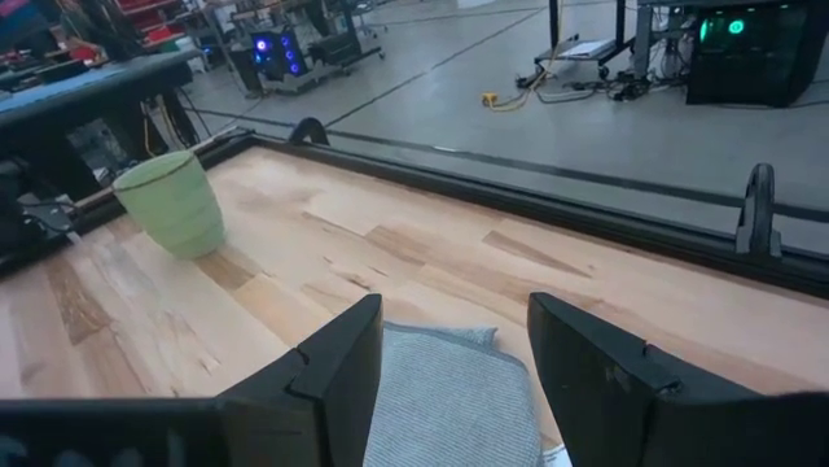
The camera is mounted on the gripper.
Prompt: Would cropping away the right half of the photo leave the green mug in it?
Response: yes

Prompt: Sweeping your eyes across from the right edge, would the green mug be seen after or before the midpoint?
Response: after

